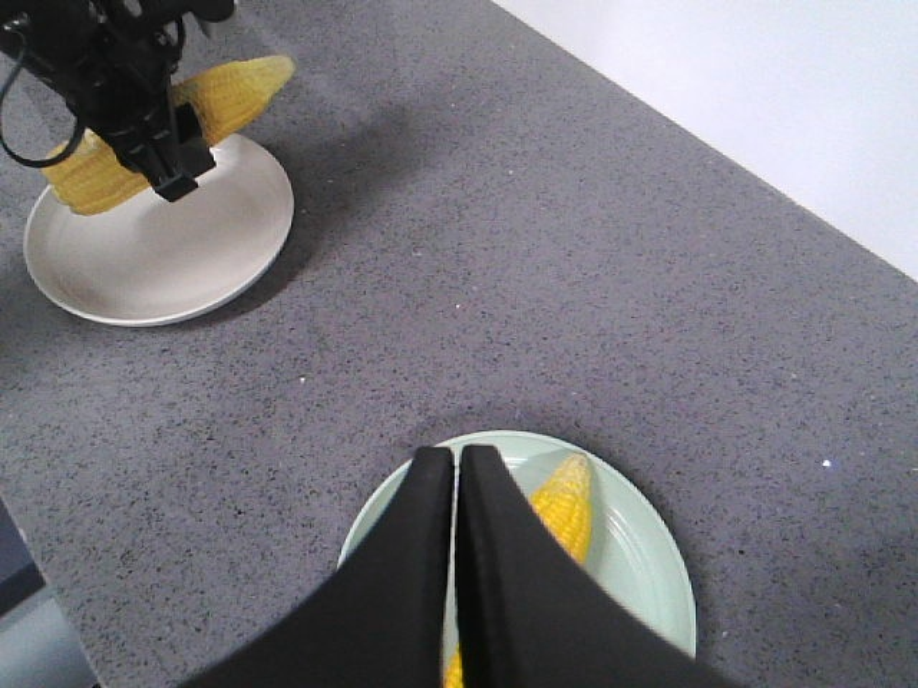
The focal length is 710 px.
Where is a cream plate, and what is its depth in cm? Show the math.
Pixel: (151, 261)
Opposite edges: (33, 277), (293, 203)
Apparent size = sqrt((293 - 33)^2 + (277 - 203)^2) = 270 px
Physical size ≈ 19.0 cm
Depth = focal length * physical size / apparent size = 710 * 19.0 / 270 = 50.0 cm
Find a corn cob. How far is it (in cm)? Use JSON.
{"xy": [560, 502], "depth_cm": 39.9}
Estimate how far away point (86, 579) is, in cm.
41.9
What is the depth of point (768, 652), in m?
0.401
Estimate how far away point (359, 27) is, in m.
0.715
